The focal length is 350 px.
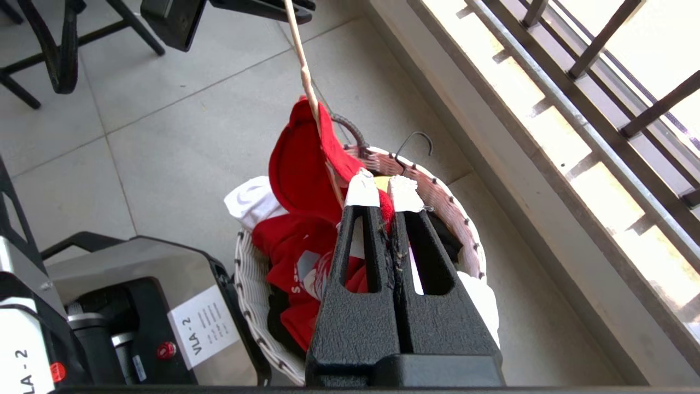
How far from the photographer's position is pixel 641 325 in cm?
60.2

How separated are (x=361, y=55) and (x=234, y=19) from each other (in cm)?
44.7

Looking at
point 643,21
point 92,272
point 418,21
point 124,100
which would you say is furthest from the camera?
point 124,100

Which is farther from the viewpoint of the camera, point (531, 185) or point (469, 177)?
point (469, 177)

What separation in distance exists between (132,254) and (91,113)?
666 mm

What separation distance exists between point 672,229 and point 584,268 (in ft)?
0.605

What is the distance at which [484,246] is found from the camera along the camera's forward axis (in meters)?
0.843

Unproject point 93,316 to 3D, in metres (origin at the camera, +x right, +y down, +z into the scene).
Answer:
(-0.383, 0.176, 0.516)

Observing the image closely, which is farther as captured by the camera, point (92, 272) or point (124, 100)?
point (124, 100)

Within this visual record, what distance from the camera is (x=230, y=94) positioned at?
104.0 centimetres

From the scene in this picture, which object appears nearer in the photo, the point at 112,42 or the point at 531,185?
the point at 531,185

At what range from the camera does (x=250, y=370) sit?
556mm

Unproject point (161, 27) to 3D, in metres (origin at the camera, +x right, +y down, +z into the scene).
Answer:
(-0.123, -0.108, 0.224)

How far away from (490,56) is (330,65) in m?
0.511

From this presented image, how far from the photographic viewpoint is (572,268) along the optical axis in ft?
2.324

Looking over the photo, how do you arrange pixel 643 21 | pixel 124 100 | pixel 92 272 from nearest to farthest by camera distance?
pixel 643 21, pixel 92 272, pixel 124 100

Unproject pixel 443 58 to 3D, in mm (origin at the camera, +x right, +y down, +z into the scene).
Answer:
(199, -306, 776)

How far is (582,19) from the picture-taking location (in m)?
0.569

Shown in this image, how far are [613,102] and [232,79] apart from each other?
944 millimetres

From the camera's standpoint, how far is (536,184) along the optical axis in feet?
2.243

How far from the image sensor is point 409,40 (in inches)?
35.17

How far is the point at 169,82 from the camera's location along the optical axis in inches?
42.10

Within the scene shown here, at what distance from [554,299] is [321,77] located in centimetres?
83.5
